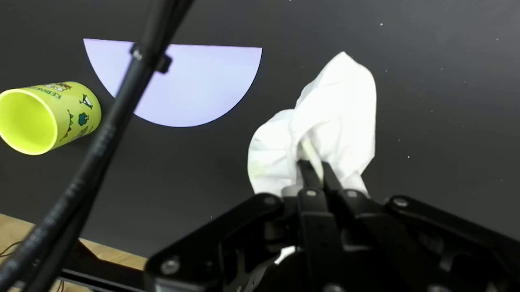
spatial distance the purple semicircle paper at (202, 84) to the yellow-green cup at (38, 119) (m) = 0.241
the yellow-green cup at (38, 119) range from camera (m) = 0.431
